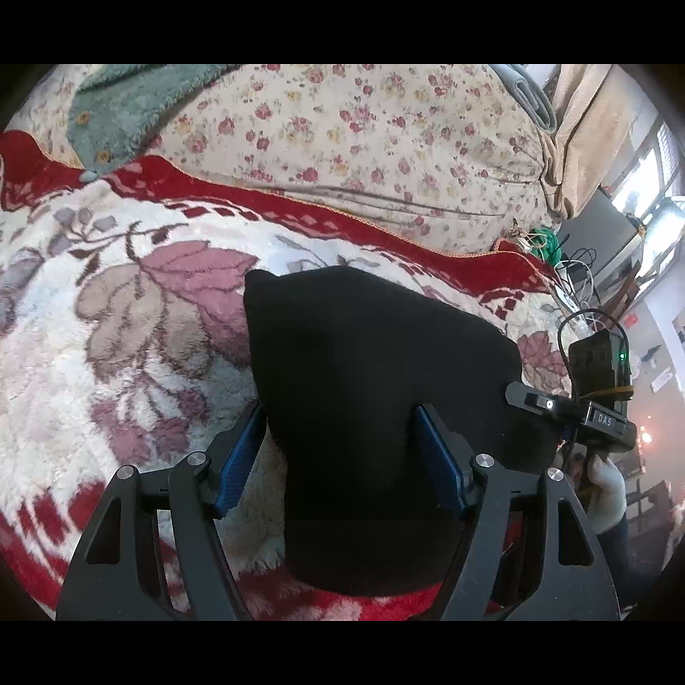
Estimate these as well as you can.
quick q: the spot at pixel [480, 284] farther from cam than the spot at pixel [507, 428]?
Yes

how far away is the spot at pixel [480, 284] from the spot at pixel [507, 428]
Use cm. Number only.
42.4

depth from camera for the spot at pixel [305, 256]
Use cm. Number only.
24.1

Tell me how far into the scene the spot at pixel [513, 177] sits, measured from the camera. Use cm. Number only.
47.0

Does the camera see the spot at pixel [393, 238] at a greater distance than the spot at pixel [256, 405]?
Yes

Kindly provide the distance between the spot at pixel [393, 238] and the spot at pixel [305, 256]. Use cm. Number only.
24.5

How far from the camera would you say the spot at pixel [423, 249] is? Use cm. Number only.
47.0

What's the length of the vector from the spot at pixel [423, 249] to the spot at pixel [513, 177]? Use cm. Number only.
38.4

